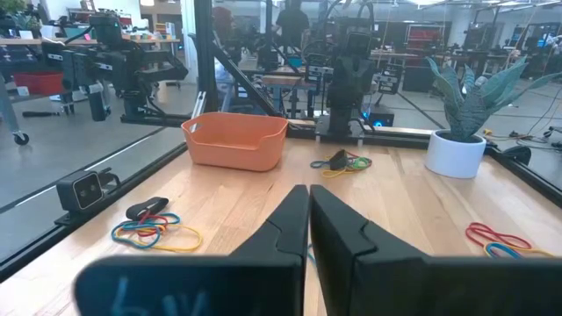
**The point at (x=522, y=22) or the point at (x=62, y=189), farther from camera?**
The point at (x=522, y=22)

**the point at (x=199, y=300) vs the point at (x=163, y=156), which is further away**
The point at (x=163, y=156)

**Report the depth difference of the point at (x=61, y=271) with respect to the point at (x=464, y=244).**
-6 cm

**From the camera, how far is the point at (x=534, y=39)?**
366 cm

